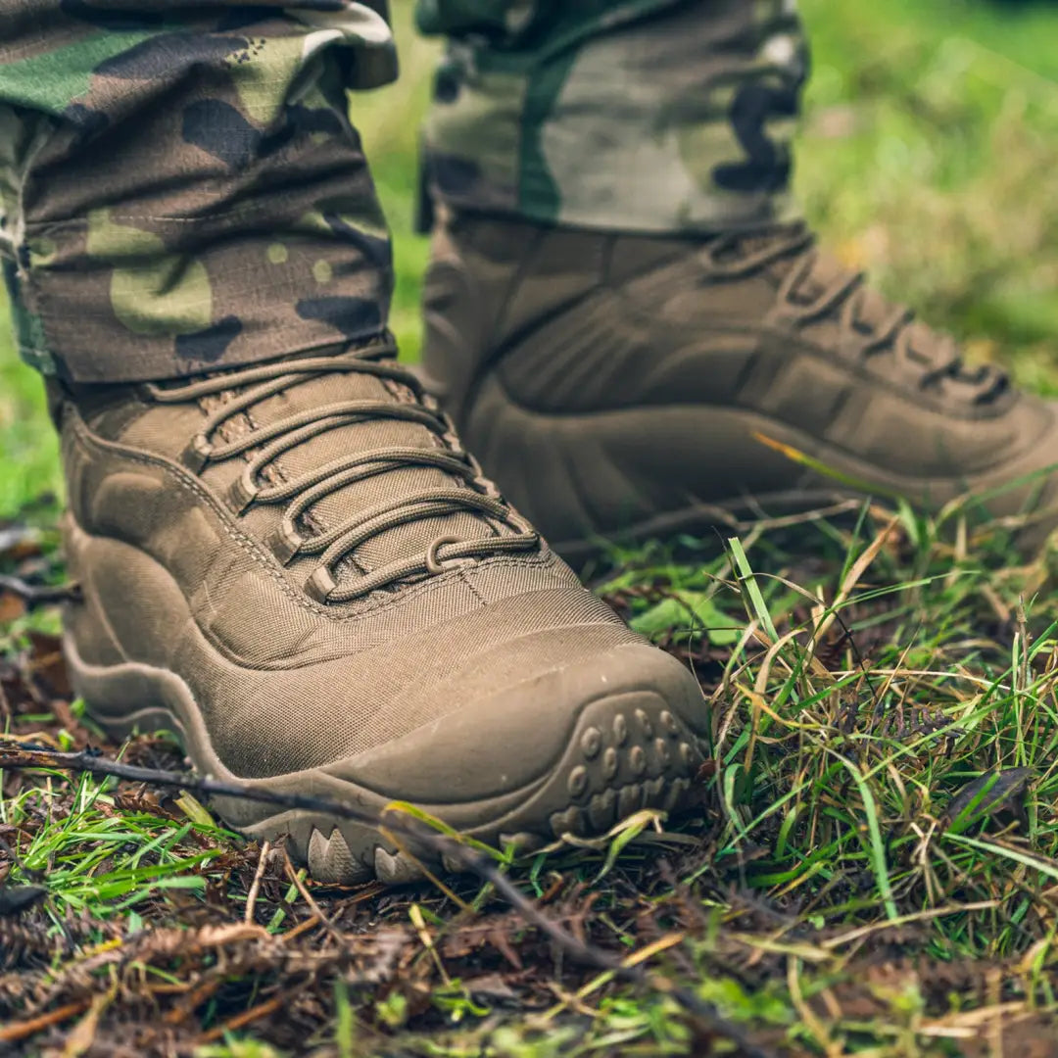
What's the actual width across the boot tongue at pixel <348, 446>?
3.1 in

How far does the camera sit from the boot tongue at pixel <348, 446>?
31.4 in

